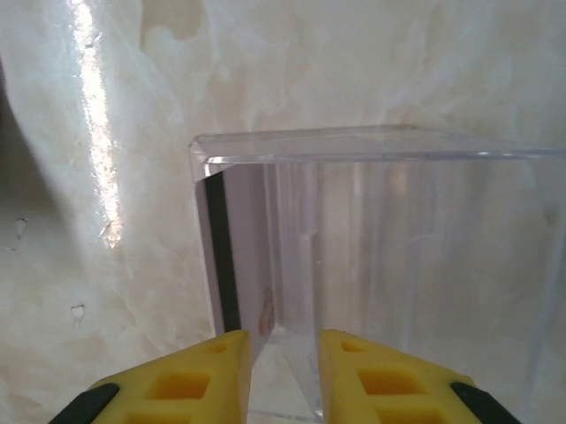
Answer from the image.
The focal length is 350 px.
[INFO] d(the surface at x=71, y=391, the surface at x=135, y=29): 0.198 meters
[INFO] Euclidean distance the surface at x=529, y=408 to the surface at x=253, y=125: 0.210 meters
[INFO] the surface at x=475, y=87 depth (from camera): 0.138 meters
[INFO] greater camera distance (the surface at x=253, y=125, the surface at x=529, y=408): the surface at x=529, y=408
